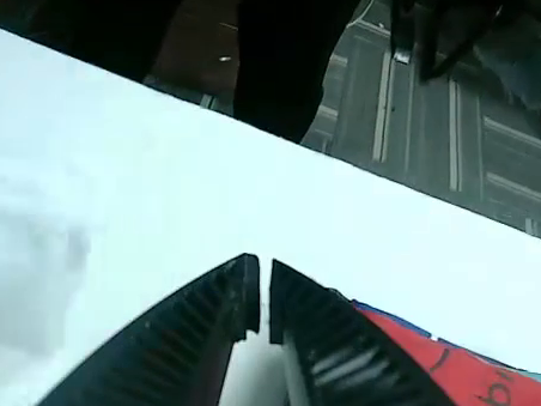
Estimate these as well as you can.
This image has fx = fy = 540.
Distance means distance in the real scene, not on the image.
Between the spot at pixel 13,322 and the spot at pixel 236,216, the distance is 142 millimeters.
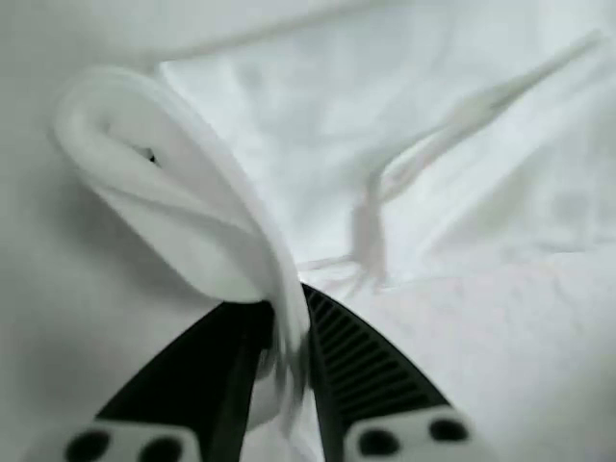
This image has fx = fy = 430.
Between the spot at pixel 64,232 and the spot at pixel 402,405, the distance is 186 millimeters.
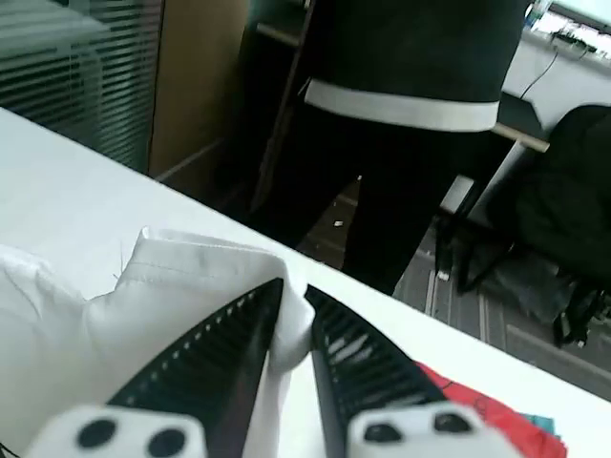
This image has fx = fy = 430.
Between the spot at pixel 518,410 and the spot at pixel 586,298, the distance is 1671 millimeters.
